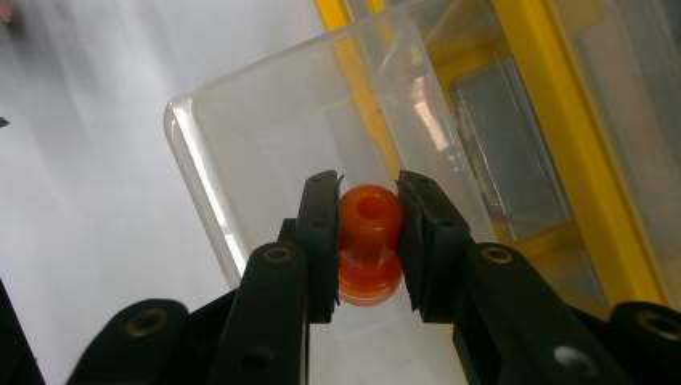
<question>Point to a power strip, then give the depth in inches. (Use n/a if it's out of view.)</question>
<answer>n/a</answer>
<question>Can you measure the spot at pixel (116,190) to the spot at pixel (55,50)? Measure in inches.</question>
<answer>~4.9 inches</answer>
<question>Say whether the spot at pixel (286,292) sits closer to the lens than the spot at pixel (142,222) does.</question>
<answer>yes</answer>
